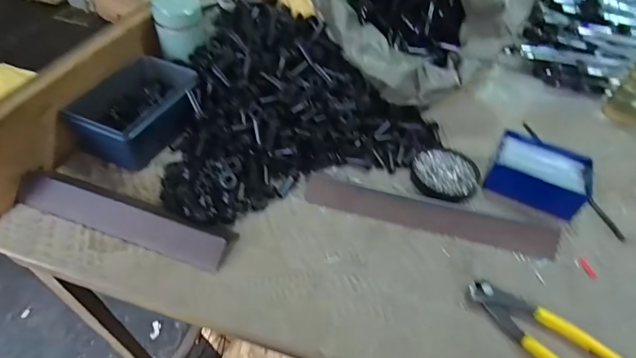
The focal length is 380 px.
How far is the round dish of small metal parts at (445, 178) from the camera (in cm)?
48.1
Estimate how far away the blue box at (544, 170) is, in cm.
46.8
